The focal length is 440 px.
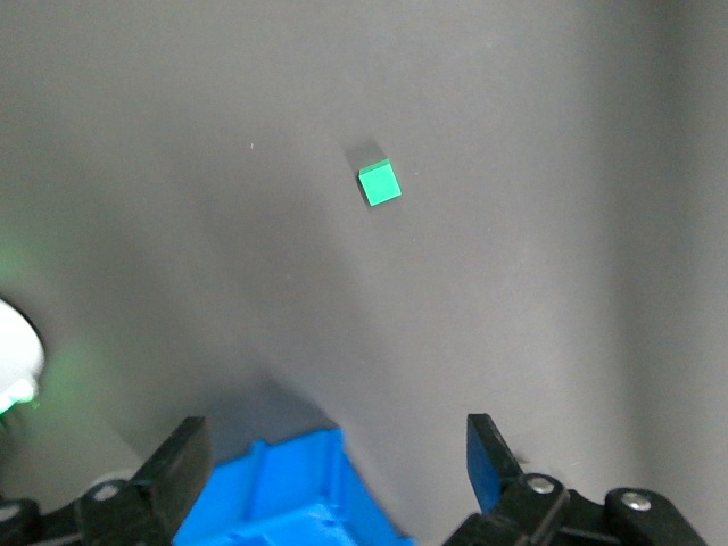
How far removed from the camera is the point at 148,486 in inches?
4.49

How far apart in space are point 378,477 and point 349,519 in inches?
4.83

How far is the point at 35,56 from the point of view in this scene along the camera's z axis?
1.460ft

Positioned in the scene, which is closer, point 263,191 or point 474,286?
point 263,191

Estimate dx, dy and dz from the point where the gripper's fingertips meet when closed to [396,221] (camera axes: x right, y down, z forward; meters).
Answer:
(0.044, -0.129, 0.353)

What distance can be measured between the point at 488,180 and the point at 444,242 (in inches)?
3.44

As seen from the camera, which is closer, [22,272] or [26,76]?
[26,76]

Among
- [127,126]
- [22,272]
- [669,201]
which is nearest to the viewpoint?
[127,126]

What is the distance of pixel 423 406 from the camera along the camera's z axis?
63.2 centimetres

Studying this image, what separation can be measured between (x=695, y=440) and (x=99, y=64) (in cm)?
92.3

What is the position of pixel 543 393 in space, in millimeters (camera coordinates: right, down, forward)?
(248, 163, 621)

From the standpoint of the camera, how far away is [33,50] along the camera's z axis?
1.454 feet

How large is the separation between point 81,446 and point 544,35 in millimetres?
826

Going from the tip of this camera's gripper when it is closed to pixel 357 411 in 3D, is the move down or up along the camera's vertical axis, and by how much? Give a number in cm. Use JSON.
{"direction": "down", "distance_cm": 13.0}

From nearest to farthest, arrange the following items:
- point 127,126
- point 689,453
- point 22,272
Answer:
point 127,126, point 22,272, point 689,453

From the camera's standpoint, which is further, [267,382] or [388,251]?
[267,382]

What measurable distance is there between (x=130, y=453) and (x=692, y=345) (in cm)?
82.7

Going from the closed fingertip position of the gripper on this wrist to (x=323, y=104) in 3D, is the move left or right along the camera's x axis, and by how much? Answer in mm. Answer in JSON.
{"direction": "left", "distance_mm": 36}

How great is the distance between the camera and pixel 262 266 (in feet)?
1.779

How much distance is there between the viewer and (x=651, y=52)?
0.441m

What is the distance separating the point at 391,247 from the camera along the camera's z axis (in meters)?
0.530

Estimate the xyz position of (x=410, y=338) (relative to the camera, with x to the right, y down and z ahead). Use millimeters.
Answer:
(56, 80, 584)

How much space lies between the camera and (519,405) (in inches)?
24.81

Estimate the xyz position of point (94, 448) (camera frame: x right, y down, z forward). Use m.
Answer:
(-0.419, 0.263, 0.671)

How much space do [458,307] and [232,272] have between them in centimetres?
28.8

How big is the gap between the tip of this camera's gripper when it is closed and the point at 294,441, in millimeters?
523

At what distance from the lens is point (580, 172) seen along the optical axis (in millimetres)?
491
